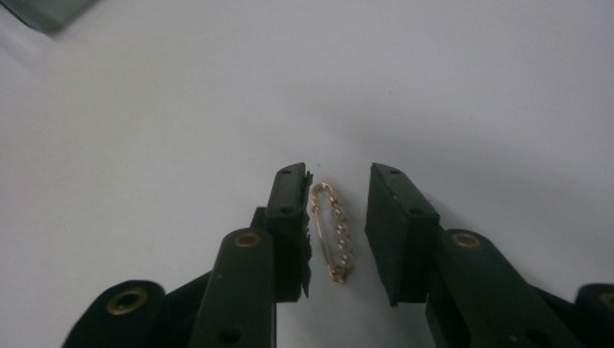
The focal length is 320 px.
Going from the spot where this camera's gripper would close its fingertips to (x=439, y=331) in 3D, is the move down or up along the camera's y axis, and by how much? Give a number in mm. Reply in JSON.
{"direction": "down", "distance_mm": 26}

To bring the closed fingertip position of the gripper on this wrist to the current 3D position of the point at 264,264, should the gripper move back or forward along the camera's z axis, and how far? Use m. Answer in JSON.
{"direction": "back", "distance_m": 0.048}

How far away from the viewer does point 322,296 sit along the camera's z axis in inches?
4.41

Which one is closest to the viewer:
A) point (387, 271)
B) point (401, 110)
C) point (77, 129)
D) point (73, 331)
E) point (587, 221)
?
point (73, 331)

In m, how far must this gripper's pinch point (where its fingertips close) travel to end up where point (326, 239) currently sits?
0.019

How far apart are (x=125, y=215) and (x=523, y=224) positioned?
0.163 metres

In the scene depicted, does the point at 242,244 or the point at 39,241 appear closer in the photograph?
the point at 242,244

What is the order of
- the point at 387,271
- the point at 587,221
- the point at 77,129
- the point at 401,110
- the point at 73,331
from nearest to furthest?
the point at 73,331 → the point at 387,271 → the point at 587,221 → the point at 401,110 → the point at 77,129

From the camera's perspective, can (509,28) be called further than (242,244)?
Yes

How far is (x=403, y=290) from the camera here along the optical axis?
0.078m

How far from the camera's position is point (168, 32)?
0.196 m

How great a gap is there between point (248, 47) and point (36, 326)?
0.162m

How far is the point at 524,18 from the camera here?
14.9 cm

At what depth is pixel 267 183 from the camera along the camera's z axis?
13.6cm

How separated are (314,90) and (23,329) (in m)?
0.161

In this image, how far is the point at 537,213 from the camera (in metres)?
0.110

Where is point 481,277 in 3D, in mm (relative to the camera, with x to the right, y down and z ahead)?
(34, 20, 60)

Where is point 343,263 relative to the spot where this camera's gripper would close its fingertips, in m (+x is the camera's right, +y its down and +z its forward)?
(0.005, 0.024, 0.003)

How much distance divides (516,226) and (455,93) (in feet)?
0.202

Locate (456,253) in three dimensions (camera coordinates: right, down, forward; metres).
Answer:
(0.032, 0.017, 0.067)

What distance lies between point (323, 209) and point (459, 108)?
0.240ft

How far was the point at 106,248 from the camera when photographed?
5.40 inches

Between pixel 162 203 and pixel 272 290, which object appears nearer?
pixel 272 290

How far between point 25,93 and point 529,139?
278mm

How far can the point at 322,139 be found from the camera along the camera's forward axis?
141 millimetres

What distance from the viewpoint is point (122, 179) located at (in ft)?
0.501

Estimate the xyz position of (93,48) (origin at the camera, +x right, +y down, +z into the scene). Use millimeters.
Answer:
(-139, -83, 204)
